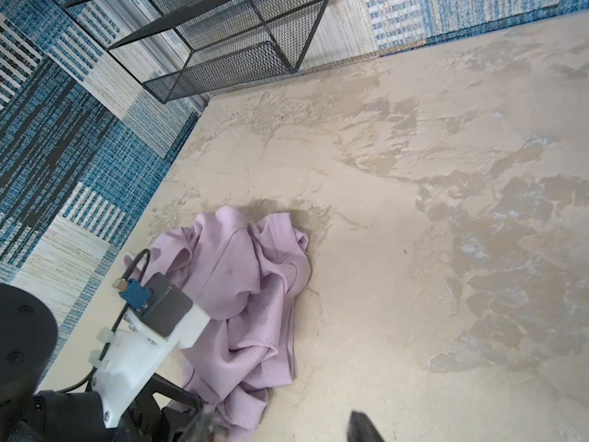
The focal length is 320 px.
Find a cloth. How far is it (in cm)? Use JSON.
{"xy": [239, 266], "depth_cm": 32.0}
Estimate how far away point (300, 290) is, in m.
0.333
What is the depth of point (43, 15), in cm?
53.4
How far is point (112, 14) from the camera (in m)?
0.604
